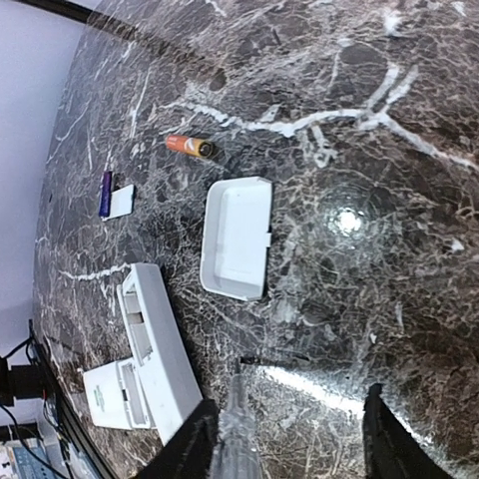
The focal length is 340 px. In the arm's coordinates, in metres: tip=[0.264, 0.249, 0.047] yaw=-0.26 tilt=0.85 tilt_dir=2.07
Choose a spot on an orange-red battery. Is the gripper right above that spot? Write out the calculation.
Orange-red battery: pixel (195, 147)
Where the gripper would land: (351, 384)
Gap right in the picture ≈ -0.089 m
Gap up in the picture ≈ 0.116 m
Picture right, in the arm's axes = (cos(yaw), sin(yaw)) = (cos(-0.26), sin(-0.26)) = (0.966, -0.257)
Picture up, in the arm's axes = (-sin(yaw), cos(yaw)) = (0.257, 0.966)
Move = gap right · picture right + gap up · picture up = -0.089 · (0.966, -0.257) + 0.116 · (0.257, 0.966) = (-0.056, 0.135) m
Target = tip + move = (0.264, 0.249) + (-0.056, 0.135) = (0.208, 0.384) m
Distance to move = √((-0.056)² + 0.135²) = 0.146 m
Lined up (within 0.02 m)? 0.146 ≥ 0.02, so no
